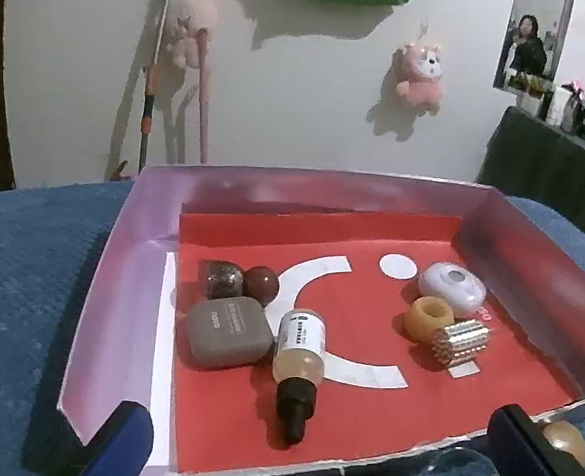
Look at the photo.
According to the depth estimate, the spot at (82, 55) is 111.7 centimeters from the camera.
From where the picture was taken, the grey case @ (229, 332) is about 22.6 centimeters away.
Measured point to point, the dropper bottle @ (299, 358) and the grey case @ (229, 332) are 4.5 centimeters apart.
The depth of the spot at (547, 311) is 27.5 centimeters.
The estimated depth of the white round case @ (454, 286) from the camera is 28.1 centimeters.
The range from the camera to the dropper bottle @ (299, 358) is 20.5 centimeters.
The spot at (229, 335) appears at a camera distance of 22.4 centimeters.
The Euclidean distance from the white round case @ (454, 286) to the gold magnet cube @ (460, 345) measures 6.0 centimeters.
